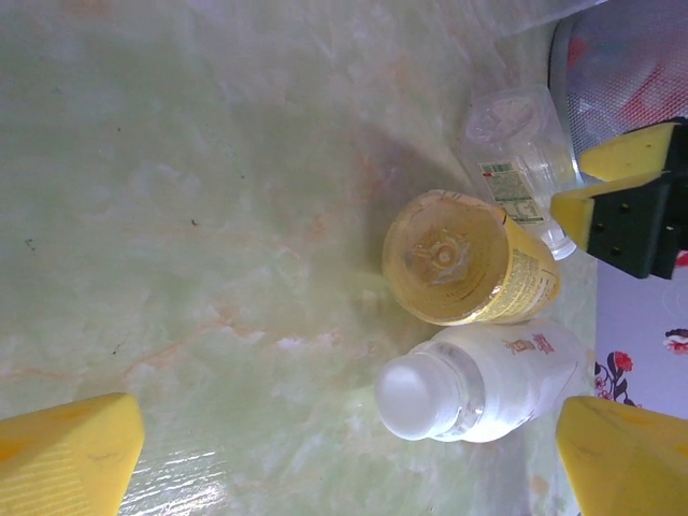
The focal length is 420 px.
Which side of the image has the yellow-labelled bottle at (459, 263) in it, right or left?
right

Cropping in from just one edge, from which edge, top or bottom, would the yellow-labelled bottle at (459, 263) survive longer than the white bottle at (478, 381)?
bottom

With y measured upward from the image's bottom edge, which of the yellow-labelled bottle at (459, 263) or the white cap at (416, 386) comes first when sorting by y ascending?
the white cap

